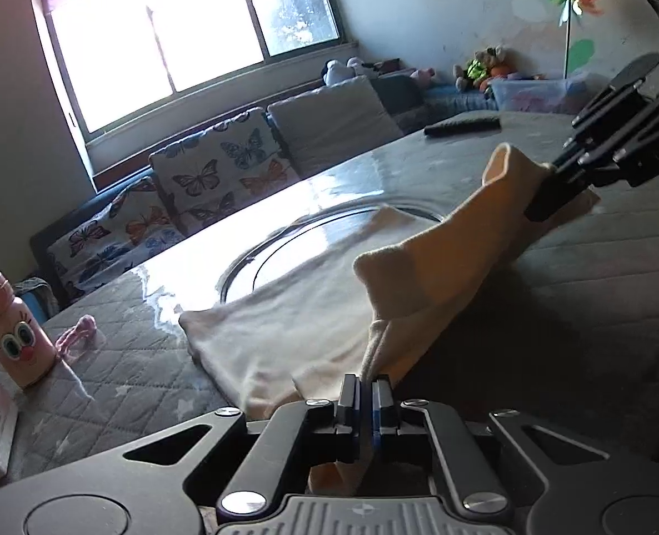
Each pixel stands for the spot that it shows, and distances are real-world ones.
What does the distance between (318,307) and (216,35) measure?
289.8 cm

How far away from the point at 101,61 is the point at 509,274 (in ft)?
9.67

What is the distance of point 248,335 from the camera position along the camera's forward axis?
37.4cm

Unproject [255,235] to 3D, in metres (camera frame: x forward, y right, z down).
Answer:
(0.617, -0.111, -0.049)

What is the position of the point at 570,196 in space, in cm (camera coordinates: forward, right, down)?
(20.2, 13.5, -4.2)

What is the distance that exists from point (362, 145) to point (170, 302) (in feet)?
5.74

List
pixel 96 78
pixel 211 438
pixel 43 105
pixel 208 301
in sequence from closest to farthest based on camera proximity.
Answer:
1. pixel 211 438
2. pixel 208 301
3. pixel 43 105
4. pixel 96 78

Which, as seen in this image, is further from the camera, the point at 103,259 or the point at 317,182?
the point at 103,259

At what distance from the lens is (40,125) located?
1.61 metres

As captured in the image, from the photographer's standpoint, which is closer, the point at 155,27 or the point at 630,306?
the point at 630,306

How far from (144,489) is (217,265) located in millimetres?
515

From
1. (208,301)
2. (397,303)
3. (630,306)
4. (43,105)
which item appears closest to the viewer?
(397,303)

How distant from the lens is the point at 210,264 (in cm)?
57.2

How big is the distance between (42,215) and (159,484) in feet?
7.28

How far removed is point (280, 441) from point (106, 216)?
1.93 meters

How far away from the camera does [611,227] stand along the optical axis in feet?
1.11

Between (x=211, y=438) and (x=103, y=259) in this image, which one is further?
(x=103, y=259)

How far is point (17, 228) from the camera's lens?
65.56 inches

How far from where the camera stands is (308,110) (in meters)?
2.04

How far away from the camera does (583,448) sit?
6.9 centimetres

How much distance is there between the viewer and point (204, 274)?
54.7 cm

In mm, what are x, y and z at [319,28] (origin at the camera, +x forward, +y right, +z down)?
(2875, -113, -1896)

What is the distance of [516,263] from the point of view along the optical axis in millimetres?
342
